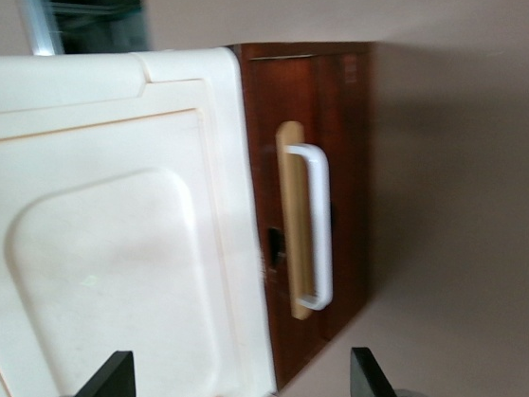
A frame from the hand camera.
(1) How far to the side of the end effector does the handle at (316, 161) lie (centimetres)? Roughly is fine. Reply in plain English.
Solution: Measured sideways from the fingers, the position of the handle at (316, 161) is 5 cm to the right.
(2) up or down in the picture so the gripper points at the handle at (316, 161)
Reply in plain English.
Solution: For the fingers to point right at the handle at (316, 161), the wrist-cam view says move up.
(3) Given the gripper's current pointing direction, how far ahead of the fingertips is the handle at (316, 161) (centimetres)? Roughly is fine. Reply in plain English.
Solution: The fingertips would draw level with the handle at (316, 161) after a forward move of 17 cm.
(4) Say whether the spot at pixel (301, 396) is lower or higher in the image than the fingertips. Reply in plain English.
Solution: In the image, the spot at pixel (301, 396) appears lower than the fingertips.
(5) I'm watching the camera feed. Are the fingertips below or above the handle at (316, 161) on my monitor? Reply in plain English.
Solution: In the photo, the fingertips are below the handle at (316, 161).
